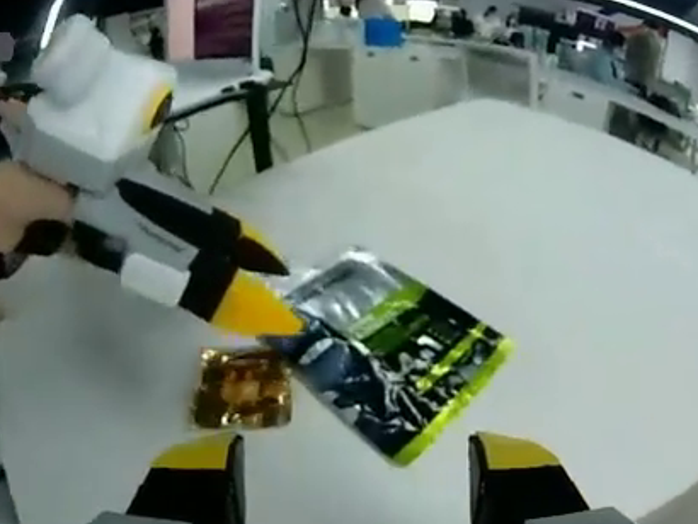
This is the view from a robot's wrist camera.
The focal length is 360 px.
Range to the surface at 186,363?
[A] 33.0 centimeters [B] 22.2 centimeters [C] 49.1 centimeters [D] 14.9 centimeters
[B]

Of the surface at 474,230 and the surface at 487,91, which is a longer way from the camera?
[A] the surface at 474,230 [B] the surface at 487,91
[B]

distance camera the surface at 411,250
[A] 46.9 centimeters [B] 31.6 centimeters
[B]

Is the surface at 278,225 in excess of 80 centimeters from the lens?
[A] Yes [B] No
[B]

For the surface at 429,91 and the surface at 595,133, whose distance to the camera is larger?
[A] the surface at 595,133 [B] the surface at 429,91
[B]

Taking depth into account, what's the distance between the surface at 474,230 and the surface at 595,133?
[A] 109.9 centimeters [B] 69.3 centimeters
[B]

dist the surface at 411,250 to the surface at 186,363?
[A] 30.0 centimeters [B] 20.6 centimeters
[B]

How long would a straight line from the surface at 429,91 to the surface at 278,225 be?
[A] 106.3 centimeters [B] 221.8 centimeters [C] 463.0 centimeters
[B]

